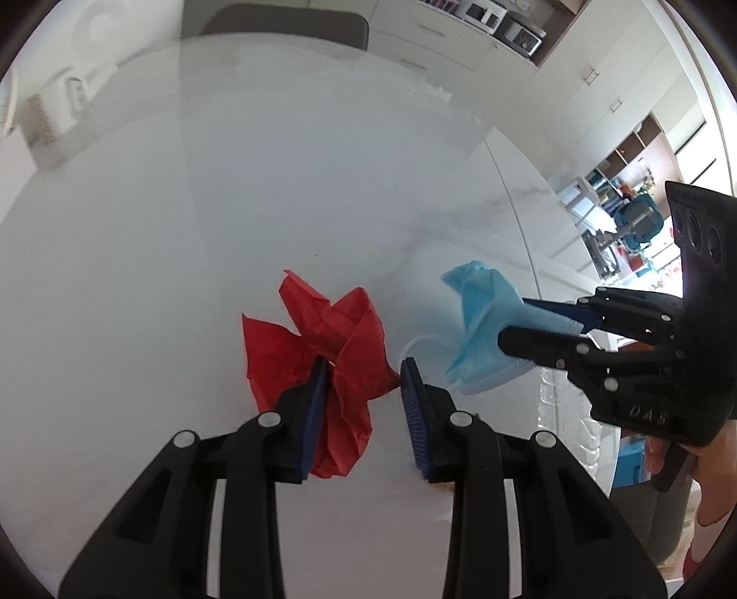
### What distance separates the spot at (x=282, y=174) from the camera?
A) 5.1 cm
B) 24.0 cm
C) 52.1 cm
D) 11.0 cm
B) 24.0 cm

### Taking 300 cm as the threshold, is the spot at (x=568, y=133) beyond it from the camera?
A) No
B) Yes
A) No

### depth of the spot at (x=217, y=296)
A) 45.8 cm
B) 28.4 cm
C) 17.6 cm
C) 17.6 cm

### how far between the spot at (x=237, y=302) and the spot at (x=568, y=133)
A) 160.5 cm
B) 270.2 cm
B) 270.2 cm

